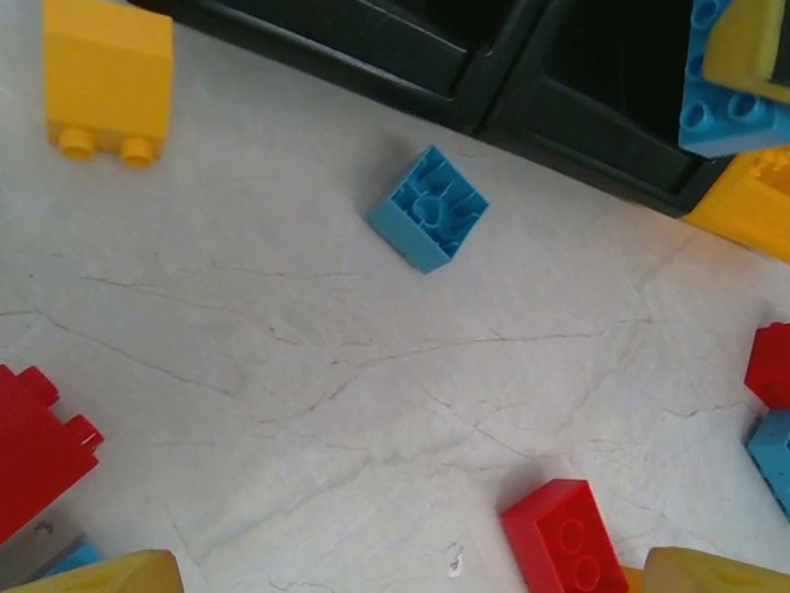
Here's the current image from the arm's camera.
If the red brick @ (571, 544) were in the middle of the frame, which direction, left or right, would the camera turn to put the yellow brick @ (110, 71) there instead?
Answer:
left
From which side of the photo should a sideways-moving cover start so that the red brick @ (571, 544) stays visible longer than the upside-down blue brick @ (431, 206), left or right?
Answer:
left
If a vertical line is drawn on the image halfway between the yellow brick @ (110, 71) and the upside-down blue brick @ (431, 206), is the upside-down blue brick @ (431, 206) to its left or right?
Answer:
right
